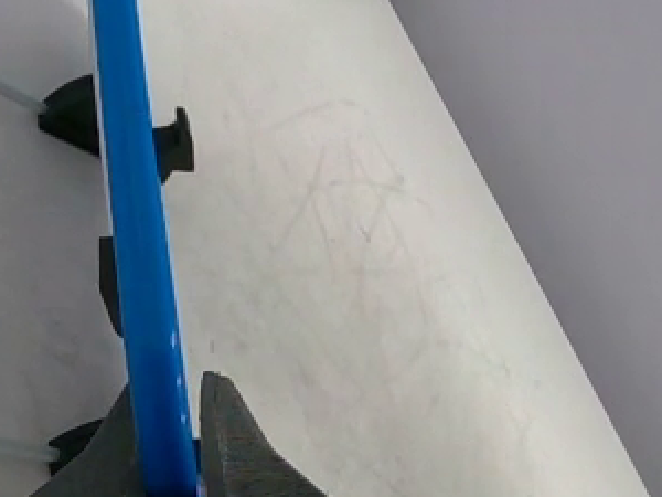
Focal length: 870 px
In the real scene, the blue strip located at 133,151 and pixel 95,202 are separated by 10.1 in, point to point.
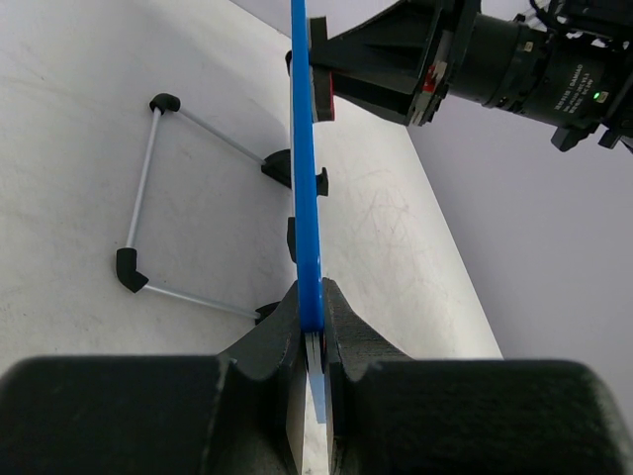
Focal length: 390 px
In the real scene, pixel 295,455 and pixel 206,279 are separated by 7.8 in, point to point.
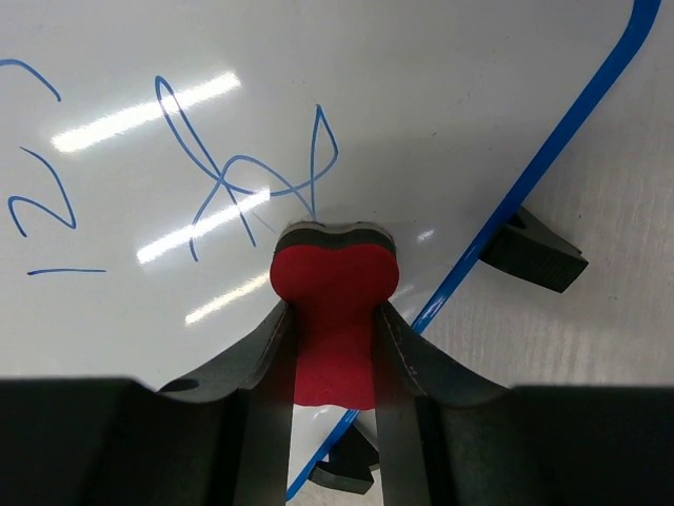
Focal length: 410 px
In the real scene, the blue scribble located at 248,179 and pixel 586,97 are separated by 4.0 in, point to point.
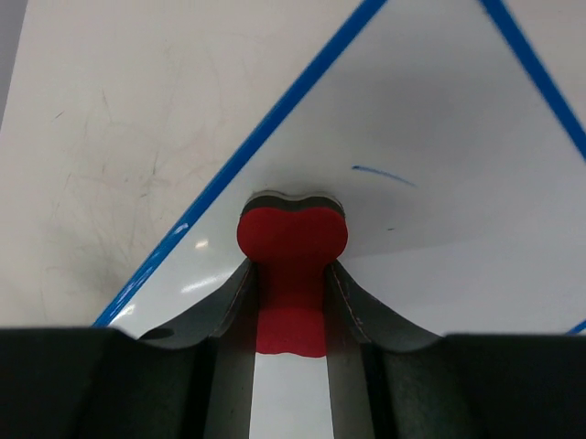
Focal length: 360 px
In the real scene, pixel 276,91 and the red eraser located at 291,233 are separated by 8.3 in, point to point.
